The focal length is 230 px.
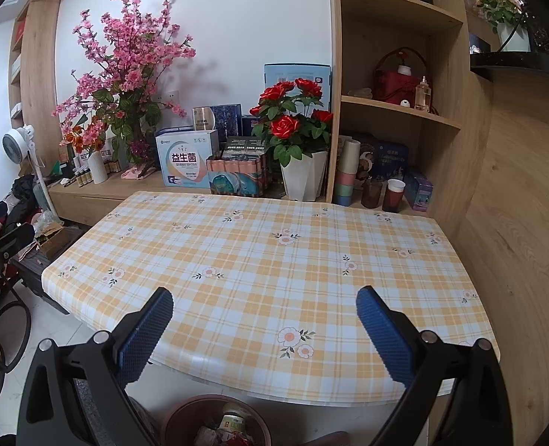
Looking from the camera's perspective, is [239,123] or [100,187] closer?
[239,123]

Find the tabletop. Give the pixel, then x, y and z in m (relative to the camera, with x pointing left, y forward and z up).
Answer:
(265, 255), at (0.021, 0.538, -0.077)

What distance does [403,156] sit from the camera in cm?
85.4

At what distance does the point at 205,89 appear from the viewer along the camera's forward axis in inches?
37.92

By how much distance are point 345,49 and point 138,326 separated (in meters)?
1.05

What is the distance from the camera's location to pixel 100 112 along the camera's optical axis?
0.80 meters

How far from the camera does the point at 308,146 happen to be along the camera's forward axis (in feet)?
2.27

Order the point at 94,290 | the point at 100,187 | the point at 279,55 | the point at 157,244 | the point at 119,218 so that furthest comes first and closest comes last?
the point at 100,187, the point at 279,55, the point at 119,218, the point at 157,244, the point at 94,290

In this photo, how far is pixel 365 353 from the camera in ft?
1.06

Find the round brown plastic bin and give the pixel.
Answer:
(217,434)

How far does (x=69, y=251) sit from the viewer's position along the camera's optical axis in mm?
509

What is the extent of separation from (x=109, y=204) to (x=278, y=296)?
1.03 meters

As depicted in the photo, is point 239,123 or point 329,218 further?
point 239,123

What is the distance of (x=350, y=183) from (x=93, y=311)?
0.83m

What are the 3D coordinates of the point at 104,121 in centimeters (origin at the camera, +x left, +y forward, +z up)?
(73.3, 72.2, 44.9)

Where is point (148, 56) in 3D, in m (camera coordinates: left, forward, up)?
(0.506, 0.647, 0.688)

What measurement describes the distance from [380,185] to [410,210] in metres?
0.18

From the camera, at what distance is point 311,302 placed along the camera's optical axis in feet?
1.39

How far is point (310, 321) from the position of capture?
38.5cm
